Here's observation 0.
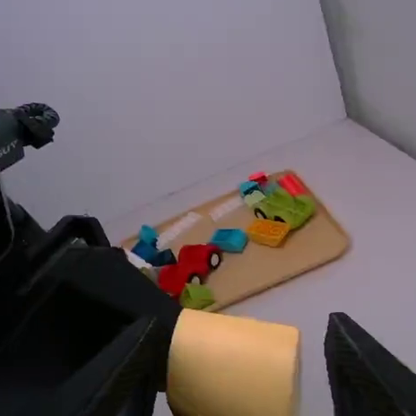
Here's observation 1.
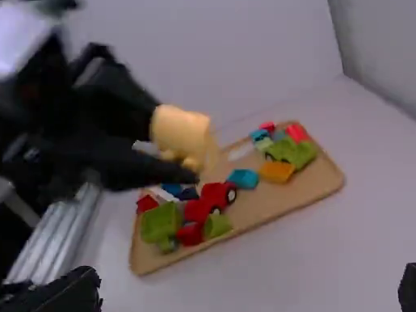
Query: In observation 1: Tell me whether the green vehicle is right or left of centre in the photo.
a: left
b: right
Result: b
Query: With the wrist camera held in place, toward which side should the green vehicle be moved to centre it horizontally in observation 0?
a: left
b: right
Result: a
